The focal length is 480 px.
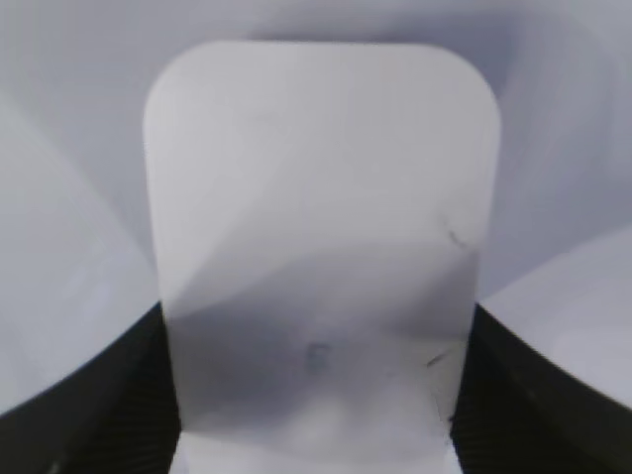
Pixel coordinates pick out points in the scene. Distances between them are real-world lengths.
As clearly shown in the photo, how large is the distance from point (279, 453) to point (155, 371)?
35mm

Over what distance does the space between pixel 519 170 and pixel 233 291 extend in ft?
0.236

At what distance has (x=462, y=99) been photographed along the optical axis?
0.079m

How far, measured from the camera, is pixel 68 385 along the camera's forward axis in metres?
0.080

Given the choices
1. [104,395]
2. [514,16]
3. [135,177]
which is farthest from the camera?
[135,177]

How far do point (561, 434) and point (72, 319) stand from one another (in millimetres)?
125

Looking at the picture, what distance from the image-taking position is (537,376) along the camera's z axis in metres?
0.081

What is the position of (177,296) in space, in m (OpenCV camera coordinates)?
(-0.027, 0.012, 0.095)

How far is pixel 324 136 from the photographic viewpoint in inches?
3.21

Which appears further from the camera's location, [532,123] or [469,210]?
[532,123]

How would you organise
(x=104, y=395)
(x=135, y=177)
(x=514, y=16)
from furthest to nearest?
(x=135, y=177), (x=514, y=16), (x=104, y=395)

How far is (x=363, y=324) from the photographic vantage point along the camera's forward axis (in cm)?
9.5

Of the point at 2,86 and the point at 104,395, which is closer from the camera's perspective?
the point at 104,395

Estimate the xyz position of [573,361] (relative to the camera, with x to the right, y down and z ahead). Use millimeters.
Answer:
(75, 36, 143)

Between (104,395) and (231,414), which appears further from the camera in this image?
(231,414)

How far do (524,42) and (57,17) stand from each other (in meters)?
0.097

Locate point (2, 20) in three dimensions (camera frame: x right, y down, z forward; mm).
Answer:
(-66, -46, 102)

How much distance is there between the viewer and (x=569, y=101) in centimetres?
10.6

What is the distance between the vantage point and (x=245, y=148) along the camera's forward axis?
0.272 feet

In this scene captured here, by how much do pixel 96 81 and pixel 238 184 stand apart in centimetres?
4.8

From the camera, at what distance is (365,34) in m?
0.100

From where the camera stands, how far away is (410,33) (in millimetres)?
99

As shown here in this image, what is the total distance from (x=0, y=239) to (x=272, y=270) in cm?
8.3
